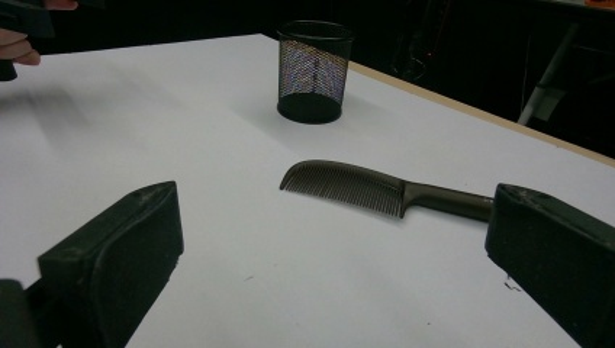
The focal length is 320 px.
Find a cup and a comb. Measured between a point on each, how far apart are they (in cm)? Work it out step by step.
Cup: at (312, 70), depth ≈ 34.0 cm
Comb: at (370, 190), depth ≈ 26.7 cm
Offset across the image ≈ 13.4 cm
Depth offset = 34.0 - 26.7 = 7.3 cm
Total distance = √(offset across the image² + depth offset²) = √(13.4² + 7.3²) = 15.3 cm
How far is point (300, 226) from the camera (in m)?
0.236
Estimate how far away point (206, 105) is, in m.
0.398
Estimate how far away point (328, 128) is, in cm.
36.9
